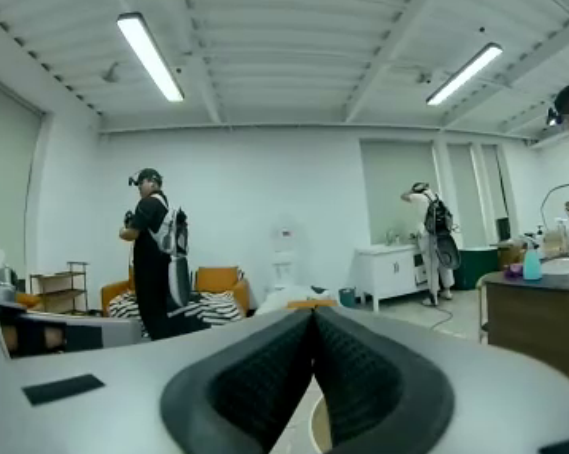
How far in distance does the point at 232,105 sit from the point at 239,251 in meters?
1.989

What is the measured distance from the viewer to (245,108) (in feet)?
10.211

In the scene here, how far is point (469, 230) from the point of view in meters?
3.612

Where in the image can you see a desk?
[557,310]

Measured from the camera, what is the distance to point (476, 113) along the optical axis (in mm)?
3060

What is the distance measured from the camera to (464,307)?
232.6 centimetres

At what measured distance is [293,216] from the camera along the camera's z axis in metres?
3.276

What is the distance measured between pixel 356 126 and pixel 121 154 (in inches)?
143.71

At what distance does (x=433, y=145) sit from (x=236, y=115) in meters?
3.413

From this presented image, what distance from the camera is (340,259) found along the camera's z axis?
3287mm

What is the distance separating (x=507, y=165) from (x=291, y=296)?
4.878m

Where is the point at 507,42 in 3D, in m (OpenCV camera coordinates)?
(2.358, -1.905, 1.417)

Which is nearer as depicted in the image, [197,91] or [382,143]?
[197,91]

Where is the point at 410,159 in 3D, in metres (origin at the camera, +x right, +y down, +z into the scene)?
(2.124, -1.104, 3.570)

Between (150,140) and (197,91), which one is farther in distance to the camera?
(150,140)

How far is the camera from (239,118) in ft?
10.306

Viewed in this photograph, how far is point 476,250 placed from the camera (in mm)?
2838

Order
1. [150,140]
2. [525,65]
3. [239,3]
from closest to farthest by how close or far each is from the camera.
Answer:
[239,3] → [525,65] → [150,140]
